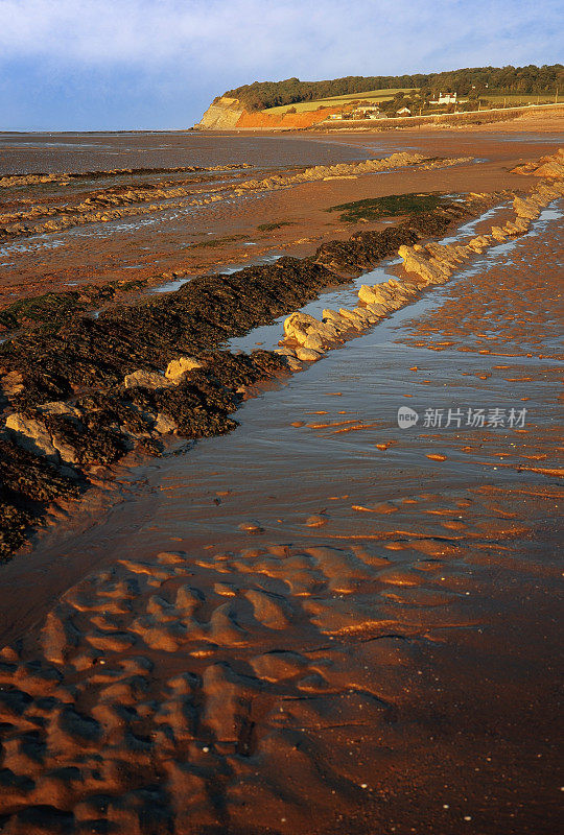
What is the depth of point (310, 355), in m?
8.180
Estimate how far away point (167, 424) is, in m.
6.211
